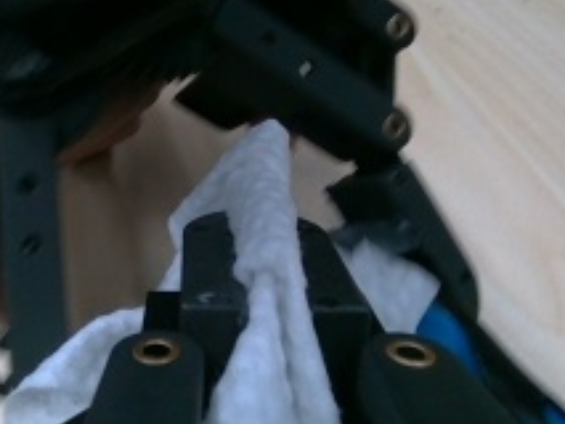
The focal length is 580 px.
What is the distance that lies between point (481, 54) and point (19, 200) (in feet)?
0.598

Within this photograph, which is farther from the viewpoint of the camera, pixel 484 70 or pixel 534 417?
pixel 484 70

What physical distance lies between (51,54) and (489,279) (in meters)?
0.123

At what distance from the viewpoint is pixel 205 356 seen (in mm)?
74

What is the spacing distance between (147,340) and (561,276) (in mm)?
128

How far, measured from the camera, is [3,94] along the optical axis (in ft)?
0.287

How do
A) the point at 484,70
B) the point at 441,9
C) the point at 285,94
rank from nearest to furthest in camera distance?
the point at 285,94
the point at 484,70
the point at 441,9

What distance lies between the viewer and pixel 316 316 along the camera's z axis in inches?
3.03

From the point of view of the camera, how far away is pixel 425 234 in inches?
4.85

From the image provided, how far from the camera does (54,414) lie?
70 millimetres

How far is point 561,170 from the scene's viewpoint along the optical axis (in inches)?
7.33

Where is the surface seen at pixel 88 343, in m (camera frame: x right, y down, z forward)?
(-0.029, 0.019, 0.082)

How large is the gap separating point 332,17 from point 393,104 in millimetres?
23

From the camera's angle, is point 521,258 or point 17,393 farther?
point 521,258

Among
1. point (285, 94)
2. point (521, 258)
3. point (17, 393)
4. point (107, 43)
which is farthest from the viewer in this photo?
point (521, 258)

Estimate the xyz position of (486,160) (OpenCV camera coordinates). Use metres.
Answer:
(0.061, -0.016, 0.188)

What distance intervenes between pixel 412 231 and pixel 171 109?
0.107 meters

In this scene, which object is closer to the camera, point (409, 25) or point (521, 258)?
point (409, 25)

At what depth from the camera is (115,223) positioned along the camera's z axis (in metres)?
0.167

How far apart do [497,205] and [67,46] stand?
0.131 metres

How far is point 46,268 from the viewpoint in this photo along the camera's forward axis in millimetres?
89

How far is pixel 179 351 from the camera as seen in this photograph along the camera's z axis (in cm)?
6.8

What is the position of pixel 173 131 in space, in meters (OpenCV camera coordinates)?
(-0.037, -0.027, 0.192)
